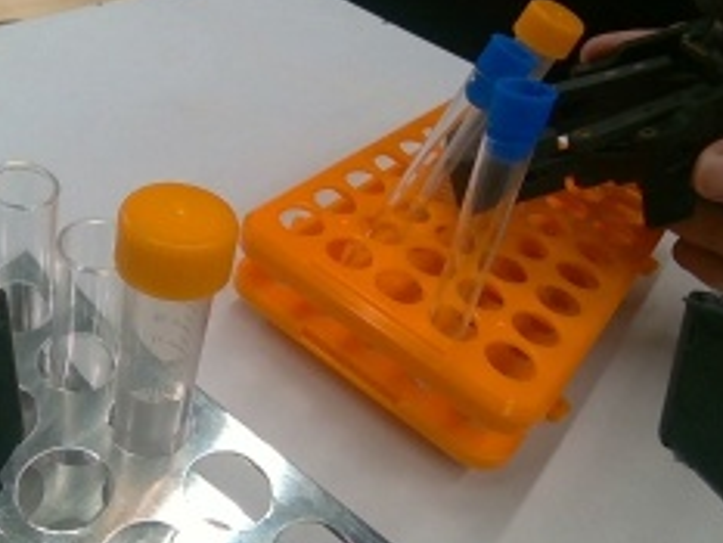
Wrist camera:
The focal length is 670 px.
(1) does the camera sit more than 400 millimeters from the point at [308, 29]
1) Yes
2) No
Solution: 1
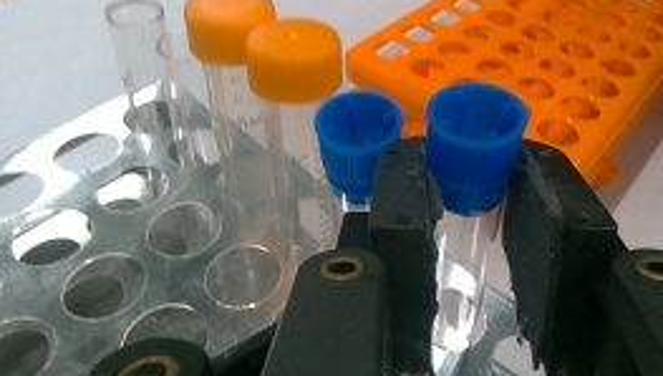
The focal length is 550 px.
(2) does the camera sit more than 200 millimeters from the point at [487, 109]
1) No
2) Yes
Solution: 1
